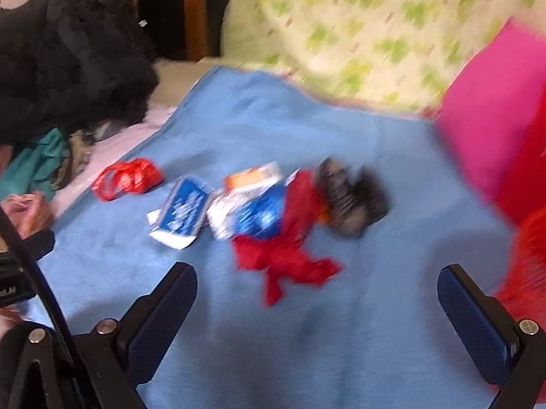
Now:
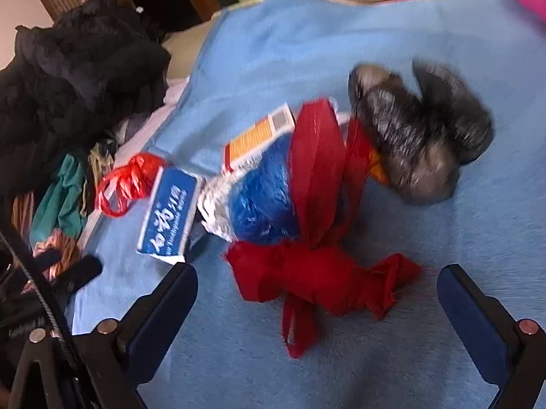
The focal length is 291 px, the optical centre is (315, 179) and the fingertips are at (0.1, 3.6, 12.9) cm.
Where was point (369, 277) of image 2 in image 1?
[315, 266]
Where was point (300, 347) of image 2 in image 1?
[270, 302]
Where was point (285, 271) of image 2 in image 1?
[270, 256]
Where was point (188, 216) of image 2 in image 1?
[202, 213]
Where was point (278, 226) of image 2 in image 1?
[267, 231]
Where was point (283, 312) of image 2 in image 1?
[264, 279]
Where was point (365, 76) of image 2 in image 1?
[332, 167]
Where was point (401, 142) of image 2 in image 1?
[342, 203]
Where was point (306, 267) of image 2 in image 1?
[281, 256]
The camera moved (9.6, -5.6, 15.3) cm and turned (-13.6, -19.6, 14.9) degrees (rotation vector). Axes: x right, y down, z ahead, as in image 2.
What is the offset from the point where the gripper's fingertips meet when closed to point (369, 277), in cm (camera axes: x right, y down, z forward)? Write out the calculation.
In image 1: (315, 266)
Lens distortion: small
Without the rotation = (315, 266) rotated by (13.6, 19.6, -14.9) degrees = (430, 182)
Disparity in y = 182 − 277 = -95 px
Pixels from centre = 182 − 179 = 3 px
Depth = (focal length × move down − pixels from centre × move ahead) / disparity = (291 × (-5.6) − 3 × 15.3) / (-95) = (-1629.6 − 45.9) / (-95) = -1675.5 / (-95) = 17.6 cm
Right of the camera ≈ 3.5 cm
Down from the camera ≈ 6.3 cm
Offset = (right, down, depth) − fingertips = (3.5, 6.3, 17.6) − (0.1, 3.6, 12.9) = (3.4, 2.7, 4.7) cm
Between the fingers? no
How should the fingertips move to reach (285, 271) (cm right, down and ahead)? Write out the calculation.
In image 1: (270, 256)
Lens distortion: small
Without the rotation = (270, 256) rotated by (13.6, 19.6, -14.9) degrees = (382, 182)
Disparity in x = 382 − 285 = 97 px
Pixels from centre = 382 − 315 = 67 px
Depth = (focal length × move right − pixels from centre × move ahead) / disparity = (291 × 9.6 − 67 × 15.3) / 97 = (2793.6 − 1025.1) / 97 = 1768.5 / 97 = 18.2 cm
Right of the camera ≈ -1.9 cm
Down from the camera ≈ 6.0 cm
Offset = (right, down, depth) − fingertips = (-1.9, 6.0, 18.2) − (0.1, 3.6, 12.9) = (-2.0, 2.4, 5.3) cm
Between the fingers? no
